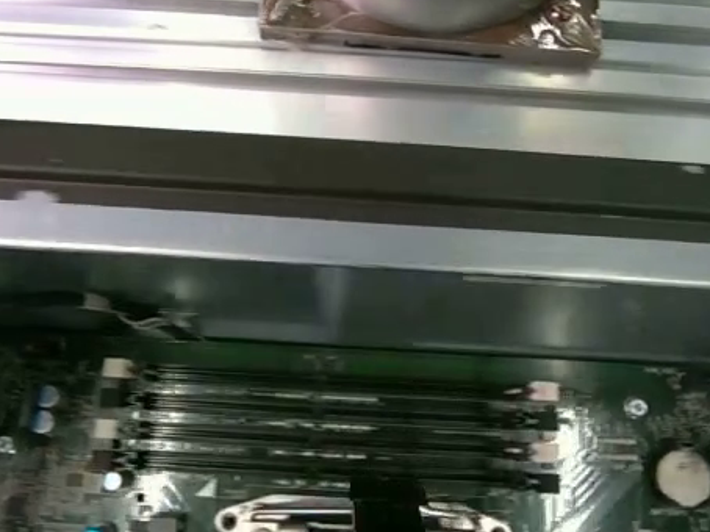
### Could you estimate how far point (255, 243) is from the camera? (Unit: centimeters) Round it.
9 cm

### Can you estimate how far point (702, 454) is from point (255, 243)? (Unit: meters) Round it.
0.21 m

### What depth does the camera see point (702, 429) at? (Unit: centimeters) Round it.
23 cm

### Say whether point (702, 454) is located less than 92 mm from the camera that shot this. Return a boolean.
false

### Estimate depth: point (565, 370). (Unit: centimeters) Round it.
23 cm

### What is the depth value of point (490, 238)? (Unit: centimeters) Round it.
9 cm

